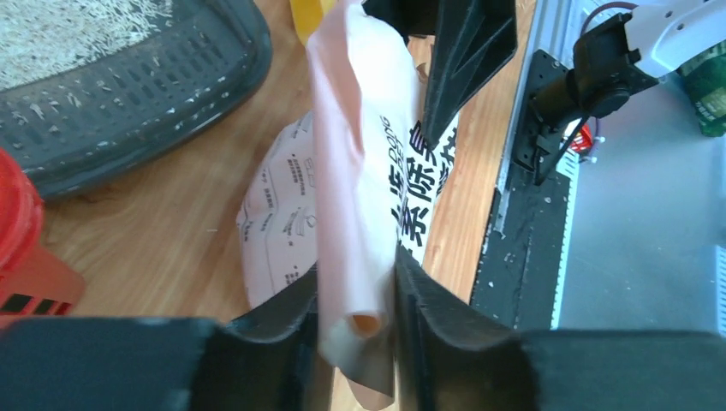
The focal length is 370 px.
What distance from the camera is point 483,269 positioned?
0.43 metres

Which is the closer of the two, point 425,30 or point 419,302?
point 419,302

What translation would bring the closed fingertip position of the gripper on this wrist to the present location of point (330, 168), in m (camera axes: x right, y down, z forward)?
(-0.011, -0.031, -0.025)

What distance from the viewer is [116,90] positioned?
0.25 meters

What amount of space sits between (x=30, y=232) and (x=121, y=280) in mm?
226

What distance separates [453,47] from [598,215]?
45.7 centimetres

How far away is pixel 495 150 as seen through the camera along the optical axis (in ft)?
1.57

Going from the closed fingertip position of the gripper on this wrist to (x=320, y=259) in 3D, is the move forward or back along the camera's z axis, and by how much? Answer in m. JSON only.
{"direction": "back", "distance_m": 0.036}

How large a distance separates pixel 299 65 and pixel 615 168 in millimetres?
498

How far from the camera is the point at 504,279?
436mm

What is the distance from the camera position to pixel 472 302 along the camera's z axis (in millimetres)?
412

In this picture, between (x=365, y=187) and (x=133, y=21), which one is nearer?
(x=365, y=187)

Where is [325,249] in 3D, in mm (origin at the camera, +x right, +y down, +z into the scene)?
(-13, 12, 113)

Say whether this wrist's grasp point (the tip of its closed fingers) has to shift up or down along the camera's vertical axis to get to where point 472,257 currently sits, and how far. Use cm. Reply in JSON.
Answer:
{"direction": "down", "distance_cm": 3.8}

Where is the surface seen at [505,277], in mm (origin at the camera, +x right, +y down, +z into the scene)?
(161, 81, 437)

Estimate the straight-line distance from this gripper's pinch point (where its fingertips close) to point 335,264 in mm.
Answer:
40

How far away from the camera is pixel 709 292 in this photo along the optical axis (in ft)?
1.95

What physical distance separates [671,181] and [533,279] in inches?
15.17

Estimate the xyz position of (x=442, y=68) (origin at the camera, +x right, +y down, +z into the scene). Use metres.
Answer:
(0.037, -0.071, 0.187)

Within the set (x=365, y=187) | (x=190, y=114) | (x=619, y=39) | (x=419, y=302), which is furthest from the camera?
(x=619, y=39)

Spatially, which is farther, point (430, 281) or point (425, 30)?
point (425, 30)

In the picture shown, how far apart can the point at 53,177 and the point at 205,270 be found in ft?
0.41

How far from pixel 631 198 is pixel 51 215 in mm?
711

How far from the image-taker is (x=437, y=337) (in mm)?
63

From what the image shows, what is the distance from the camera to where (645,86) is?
40.3 centimetres

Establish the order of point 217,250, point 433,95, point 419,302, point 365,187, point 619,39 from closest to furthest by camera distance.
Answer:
1. point 419,302
2. point 365,187
3. point 433,95
4. point 217,250
5. point 619,39

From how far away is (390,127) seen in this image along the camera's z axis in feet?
0.49
